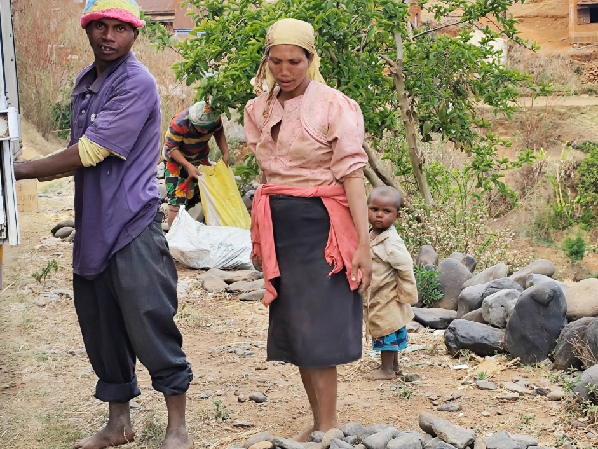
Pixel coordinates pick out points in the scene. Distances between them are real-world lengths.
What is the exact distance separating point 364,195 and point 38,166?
122 centimetres

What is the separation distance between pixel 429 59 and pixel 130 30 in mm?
3992

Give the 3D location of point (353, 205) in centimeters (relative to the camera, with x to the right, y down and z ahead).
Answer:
(21, -7, 294)

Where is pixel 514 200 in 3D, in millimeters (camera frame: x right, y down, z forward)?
(1852, -210, 6680)

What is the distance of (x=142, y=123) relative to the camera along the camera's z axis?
2.93 metres

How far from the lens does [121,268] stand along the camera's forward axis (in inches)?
116

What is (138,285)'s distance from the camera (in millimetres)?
2952

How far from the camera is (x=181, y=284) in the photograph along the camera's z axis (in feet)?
21.2

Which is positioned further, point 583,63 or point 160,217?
point 583,63

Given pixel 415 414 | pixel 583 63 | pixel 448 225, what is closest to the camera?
pixel 415 414

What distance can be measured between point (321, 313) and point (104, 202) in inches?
36.8

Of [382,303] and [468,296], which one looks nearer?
[382,303]

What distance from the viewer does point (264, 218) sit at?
3038 mm

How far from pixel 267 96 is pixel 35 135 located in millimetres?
12165

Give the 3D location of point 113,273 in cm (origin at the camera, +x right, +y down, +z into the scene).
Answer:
(-72, 19, 299)

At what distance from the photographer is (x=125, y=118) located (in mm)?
2878

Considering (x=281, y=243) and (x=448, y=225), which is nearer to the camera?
(x=281, y=243)

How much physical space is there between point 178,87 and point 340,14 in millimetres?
8227

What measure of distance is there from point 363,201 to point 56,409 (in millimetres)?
2008

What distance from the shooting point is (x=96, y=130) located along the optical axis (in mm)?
2850

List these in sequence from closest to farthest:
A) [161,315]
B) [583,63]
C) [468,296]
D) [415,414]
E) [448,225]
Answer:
[161,315] < [415,414] < [468,296] < [448,225] < [583,63]

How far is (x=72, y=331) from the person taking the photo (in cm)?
529

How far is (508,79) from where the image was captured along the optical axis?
6559 mm
